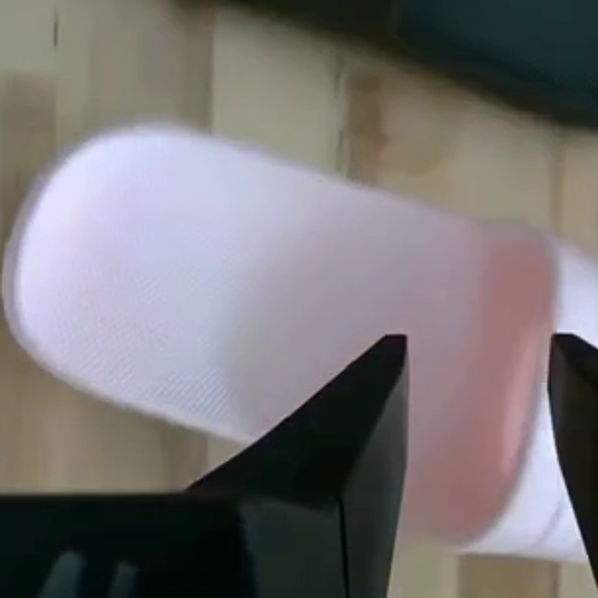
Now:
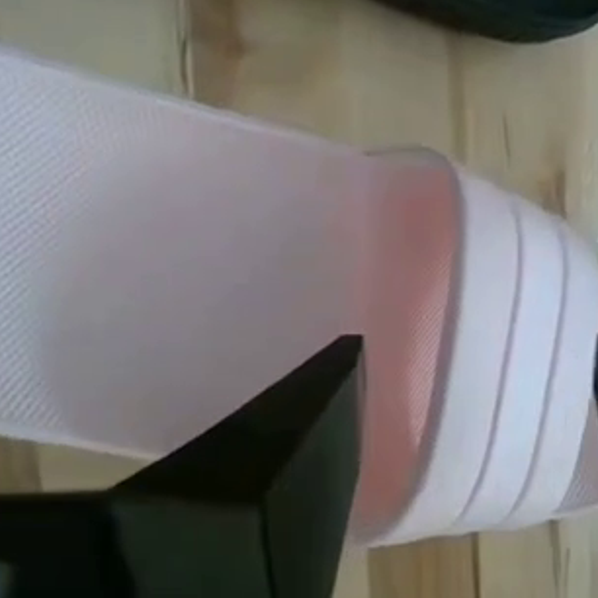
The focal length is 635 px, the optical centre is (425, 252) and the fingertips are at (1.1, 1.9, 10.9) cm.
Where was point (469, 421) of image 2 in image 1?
[550, 460]
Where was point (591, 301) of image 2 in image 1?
out of view
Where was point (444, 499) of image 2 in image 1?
[528, 520]
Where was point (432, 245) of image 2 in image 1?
[531, 306]
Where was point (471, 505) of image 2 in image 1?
[553, 528]
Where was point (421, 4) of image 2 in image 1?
[530, 106]
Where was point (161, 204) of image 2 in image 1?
[319, 258]
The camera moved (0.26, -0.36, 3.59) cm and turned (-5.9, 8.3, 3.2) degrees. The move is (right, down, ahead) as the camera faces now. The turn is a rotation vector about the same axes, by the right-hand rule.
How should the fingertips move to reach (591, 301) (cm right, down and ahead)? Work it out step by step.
In image 1: out of view, so can't triangulate
Estimated depth ~ 18.4 cm
Right of the camera = (x - centre x) * depth / focal length = (591 - 425) * 18.4 / 635 = 4.8 cm
Down from the camera = (y - centre y) * depth / focal length = (301 - 252) * 18.4 / 635 = 1.4 cm
Offset = (right, down, depth) - fingertips = (4.8, 1.4, 18.4) - (1.1, 1.9, 10.9) = (3.7, -0.5, 7.5) cm
Between the fingers? no
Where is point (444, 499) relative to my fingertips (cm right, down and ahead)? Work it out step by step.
In image 1: (528, 520)
Lens distortion: small
With the camera's turn undone = (528, 520) rotated by (5.9, -8.3, -3.2) degrees = (445, 439)
Disparity in y = 439 - 499 = -60 px
Pixels from centre = 439 - 252 = 187 px
Depth = (focal length * move down - pixels from centre * move ahead) / disparity = (635 * (-0.36) - 187 * 3.59) / (-60) = (-228.6 - 671.33) / (-60) = -899.93 / (-60) = 15.0 cm
Right of the camera = (x - centre x) * depth / focal length = (444 - 425) * 15.0 / 635 = 0.4 cm
Down from the camera = (y - centre y) * depth / focal length = (499 - 252) * 15.0 / 635 = 5.8 cm
Offset = (right, down, depth) - fingertips = (0.4, 5.8, 15.0) - (1.1, 1.9, 10.9) = (-0.7, 3.9, 4.1) cm
Between the fingers? no
